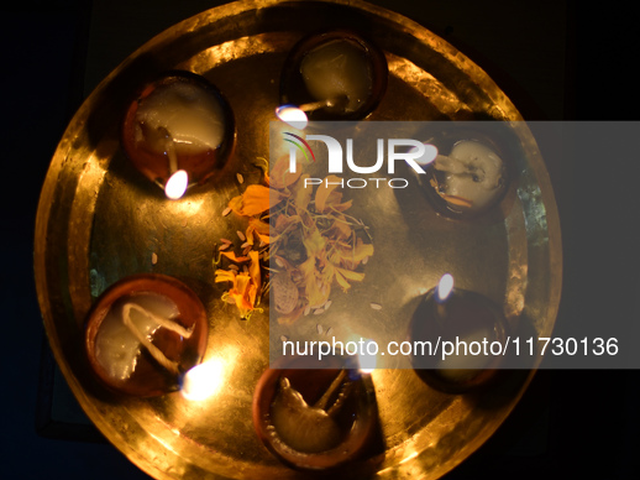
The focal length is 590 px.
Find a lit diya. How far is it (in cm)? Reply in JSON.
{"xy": [178, 131], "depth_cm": 30.0}
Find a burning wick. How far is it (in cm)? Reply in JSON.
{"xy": [310, 107], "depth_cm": 30.1}
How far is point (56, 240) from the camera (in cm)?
33.0
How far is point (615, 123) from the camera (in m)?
0.429
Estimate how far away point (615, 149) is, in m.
0.413
